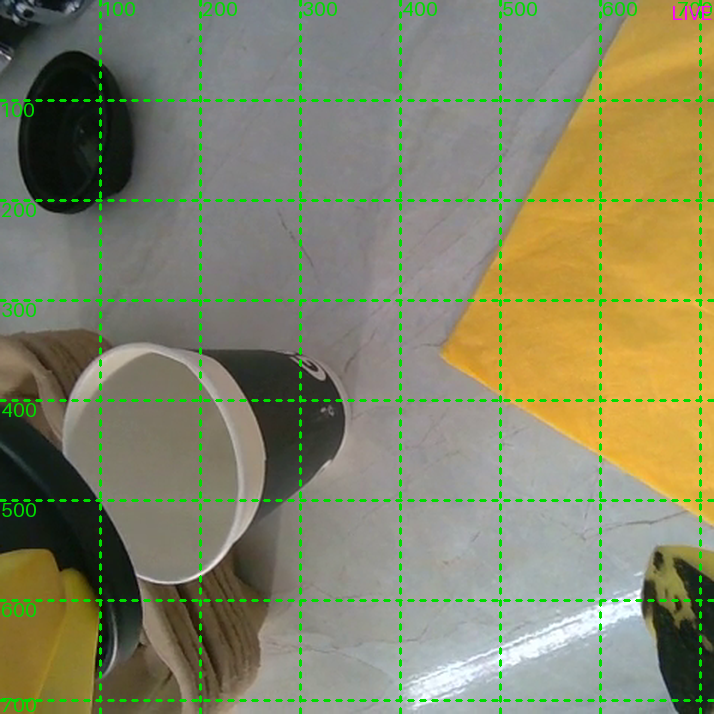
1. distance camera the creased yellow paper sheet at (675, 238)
22.0 cm.
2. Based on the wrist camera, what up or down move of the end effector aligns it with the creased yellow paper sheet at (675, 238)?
Up 1.6 cm.
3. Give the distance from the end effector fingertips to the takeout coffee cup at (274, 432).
12.6 cm.
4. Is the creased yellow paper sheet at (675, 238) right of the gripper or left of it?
Right.
